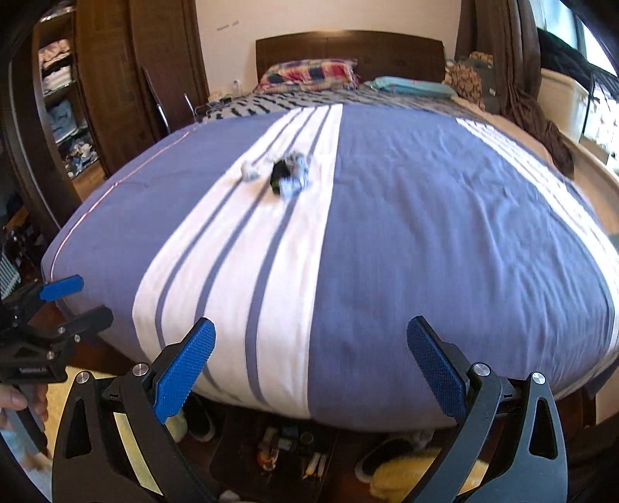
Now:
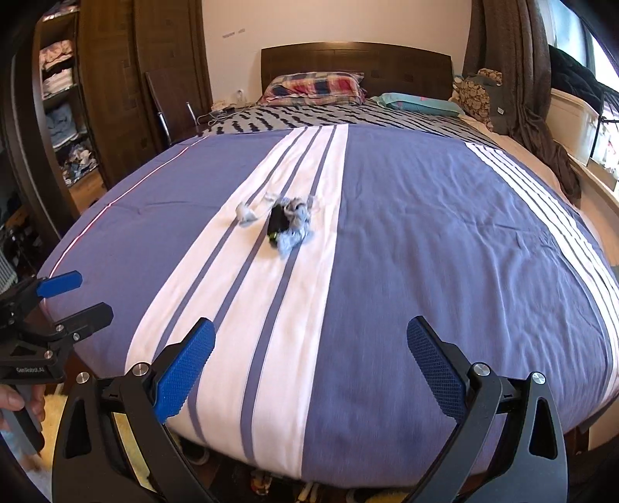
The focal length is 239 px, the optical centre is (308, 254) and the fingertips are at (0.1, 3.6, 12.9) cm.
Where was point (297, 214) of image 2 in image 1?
[297, 163]
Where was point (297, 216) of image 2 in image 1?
[296, 166]
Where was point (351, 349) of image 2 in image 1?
[352, 264]
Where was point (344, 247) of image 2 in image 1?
[340, 190]
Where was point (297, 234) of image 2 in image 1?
[297, 182]
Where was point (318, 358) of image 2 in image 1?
[319, 273]
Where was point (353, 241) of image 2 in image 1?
[348, 186]
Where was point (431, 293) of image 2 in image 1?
[422, 221]
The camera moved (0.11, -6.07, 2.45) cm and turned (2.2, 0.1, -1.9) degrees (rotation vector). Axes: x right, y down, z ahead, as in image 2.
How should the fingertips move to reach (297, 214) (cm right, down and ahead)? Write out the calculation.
Same point in image 1: (297, 163)
Lens distortion: too large to triangulate
Depth ≈ 27.7 cm
Right of the camera ≈ -1.3 cm
Down from the camera ≈ -4.8 cm
Offset = (right, down, depth) − fingertips = (-1.3, -4.8, 27.7) − (0.1, 3.6, 12.9) = (-1.4, -8.4, 14.8) cm
If I closed now, would that point be between the fingertips? no
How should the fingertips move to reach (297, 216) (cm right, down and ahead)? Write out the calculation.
Same point in image 1: (296, 166)
Lens distortion: too large to triangulate
Depth ≈ 27.8 cm
Right of the camera = (x − centre x) × depth / focal length = (297 − 308) × 27.8 / 239 = -1.3 cm
Down from the camera = (y − centre y) × depth / focal length = (216 − 254) × 27.8 / 239 = -4.4 cm
Offset = (right, down, depth) − fingertips = (-1.3, -4.4, 27.8) − (0.1, 3.6, 12.9) = (-1.4, -8.0, 14.9) cm
If I closed now, would that point be between the fingertips? no
